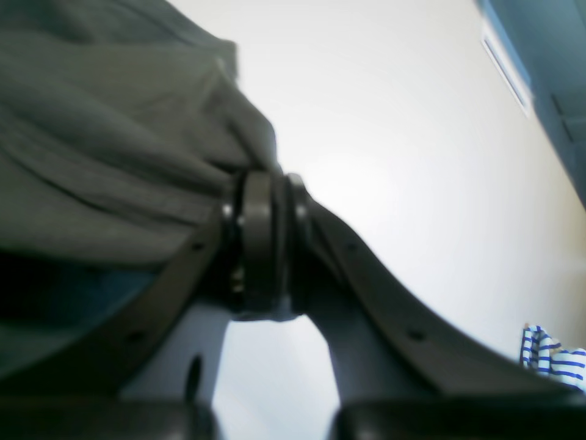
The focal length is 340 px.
**Question:** If you measured from the camera, how much farther would the spot at pixel (503, 53) be than the spot at pixel (44, 29) (metres)?
**Answer:** 0.458

**Question:** Judging from the image, how far is the spot at pixel (503, 53) from the spot at pixel (44, 29) (metres)?
**Answer:** 0.694

**Question:** Along the viewing direction, how far away is the spot at pixel (409, 373) (metres)?
**Answer:** 0.054

**Question:** closer one? the spot at pixel (108, 224) / the spot at pixel (557, 27)
**Answer:** spot at pixel (108, 224)

**Question:** How far is the spot at pixel (398, 264) beyond the spot at pixel (320, 59) as seen from the camera (metres)?
**Answer:** 0.063

**Question:** From the spot at pixel (557, 27), how far is the spot at pixel (398, 264) (metres)?
**Answer:** 0.626

